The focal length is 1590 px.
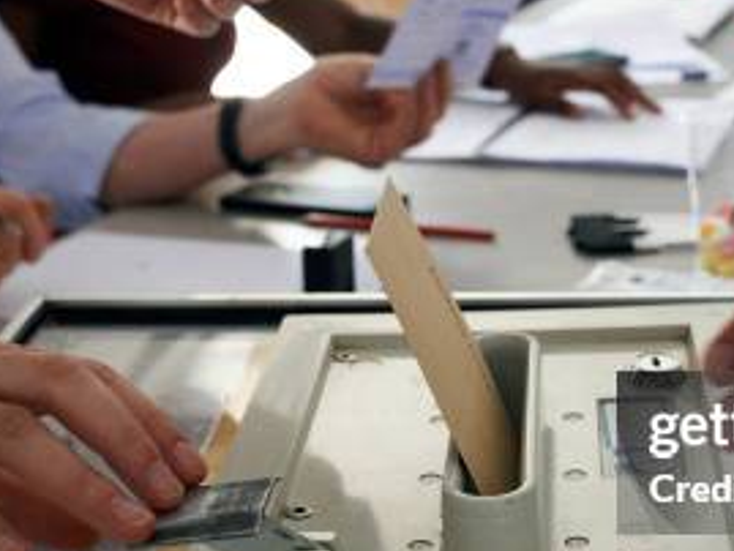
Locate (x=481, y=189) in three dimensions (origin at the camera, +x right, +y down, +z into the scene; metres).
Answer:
(0.12, -0.09, 1.62)

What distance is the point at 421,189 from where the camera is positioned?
164 cm

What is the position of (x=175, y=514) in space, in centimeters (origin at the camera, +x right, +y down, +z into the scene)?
(-6, 8, 54)

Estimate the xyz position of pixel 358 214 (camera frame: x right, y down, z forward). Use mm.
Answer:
(-7, -59, 1516)

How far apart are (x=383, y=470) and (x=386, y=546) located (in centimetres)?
6

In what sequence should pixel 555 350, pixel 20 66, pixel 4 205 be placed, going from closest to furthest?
pixel 555 350, pixel 4 205, pixel 20 66

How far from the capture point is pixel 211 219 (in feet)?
5.20

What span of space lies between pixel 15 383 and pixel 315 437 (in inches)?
5.5

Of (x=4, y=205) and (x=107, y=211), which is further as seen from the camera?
(x=107, y=211)

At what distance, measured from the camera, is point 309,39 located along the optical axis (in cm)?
211

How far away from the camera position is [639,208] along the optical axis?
60.3 inches

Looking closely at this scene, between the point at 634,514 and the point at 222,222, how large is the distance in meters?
1.03

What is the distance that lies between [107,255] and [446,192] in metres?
0.36

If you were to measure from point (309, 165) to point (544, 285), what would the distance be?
50 centimetres

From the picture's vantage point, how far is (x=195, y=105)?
6.77 feet

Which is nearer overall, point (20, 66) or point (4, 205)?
point (4, 205)

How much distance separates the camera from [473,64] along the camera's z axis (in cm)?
151

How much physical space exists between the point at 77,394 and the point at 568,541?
183 mm

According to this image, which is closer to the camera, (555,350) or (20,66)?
(555,350)

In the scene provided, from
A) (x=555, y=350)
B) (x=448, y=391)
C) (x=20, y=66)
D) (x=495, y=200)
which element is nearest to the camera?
(x=448, y=391)

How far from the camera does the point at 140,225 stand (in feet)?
5.18

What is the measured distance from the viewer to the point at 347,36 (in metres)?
2.09

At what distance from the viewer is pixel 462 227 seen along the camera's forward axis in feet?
4.86
